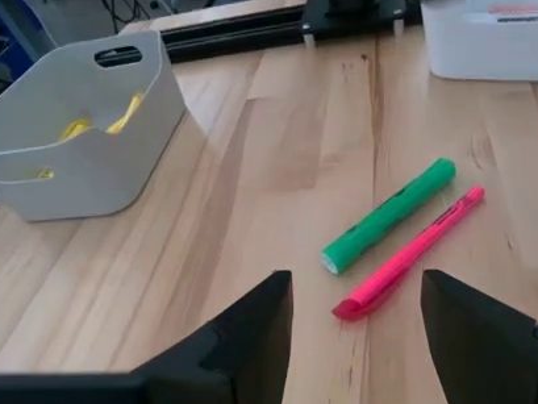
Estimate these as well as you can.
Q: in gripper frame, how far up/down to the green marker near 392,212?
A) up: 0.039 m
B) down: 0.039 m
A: B
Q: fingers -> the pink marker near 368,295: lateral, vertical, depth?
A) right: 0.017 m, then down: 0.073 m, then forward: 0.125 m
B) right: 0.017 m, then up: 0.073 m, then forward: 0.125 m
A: A
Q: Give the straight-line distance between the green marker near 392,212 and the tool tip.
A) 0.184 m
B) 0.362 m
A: A
